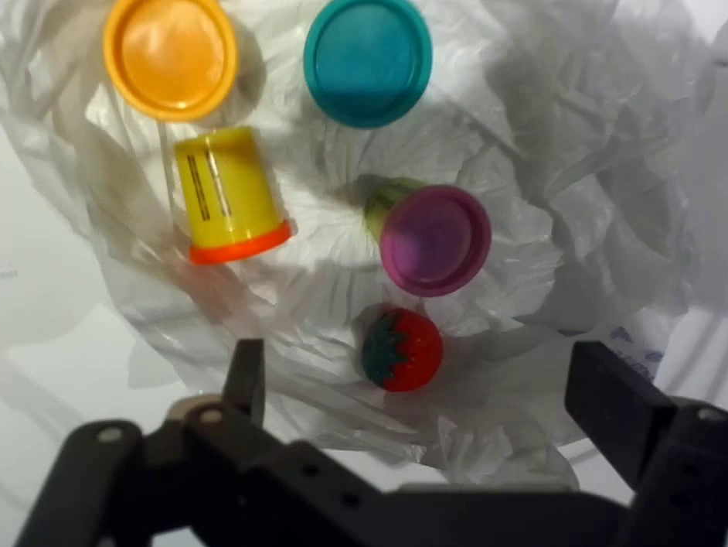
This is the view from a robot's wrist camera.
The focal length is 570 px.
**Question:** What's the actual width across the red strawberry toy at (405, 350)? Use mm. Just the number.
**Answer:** 44

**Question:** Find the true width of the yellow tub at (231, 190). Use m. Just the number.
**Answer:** 0.04

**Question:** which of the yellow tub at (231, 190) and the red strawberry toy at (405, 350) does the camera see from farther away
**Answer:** red strawberry toy

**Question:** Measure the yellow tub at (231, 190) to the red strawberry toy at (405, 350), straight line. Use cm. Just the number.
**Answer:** 12

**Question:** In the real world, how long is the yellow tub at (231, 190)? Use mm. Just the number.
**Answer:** 58

